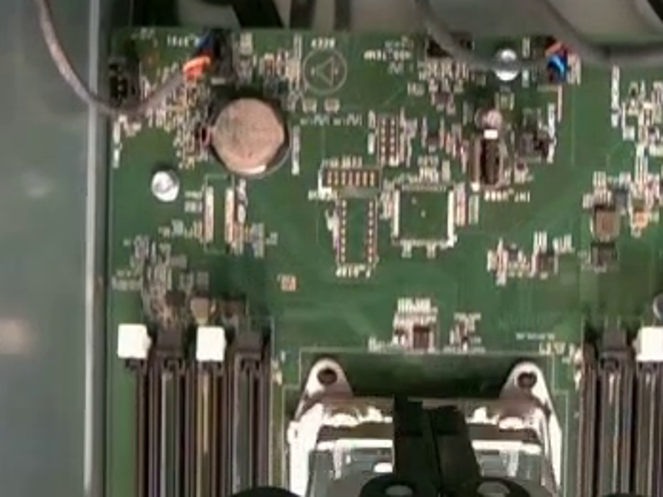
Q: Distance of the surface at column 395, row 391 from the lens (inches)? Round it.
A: around 9 in
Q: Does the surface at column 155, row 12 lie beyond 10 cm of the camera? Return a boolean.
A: true
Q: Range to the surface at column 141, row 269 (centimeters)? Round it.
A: around 22 cm
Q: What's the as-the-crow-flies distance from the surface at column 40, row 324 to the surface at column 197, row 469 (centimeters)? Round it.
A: around 6 cm
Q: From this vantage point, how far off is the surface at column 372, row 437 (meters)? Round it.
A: around 0.20 m
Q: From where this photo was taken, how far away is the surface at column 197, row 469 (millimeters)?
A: around 223 mm
